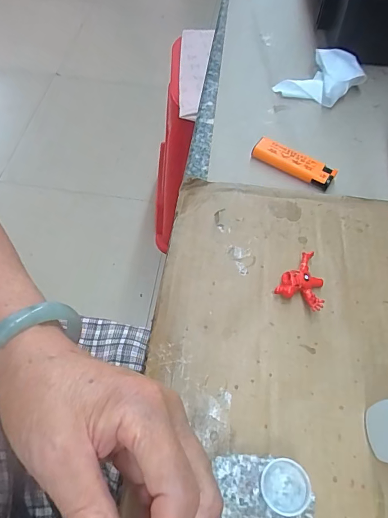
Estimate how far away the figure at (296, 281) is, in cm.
29.3
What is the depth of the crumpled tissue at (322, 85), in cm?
42.1
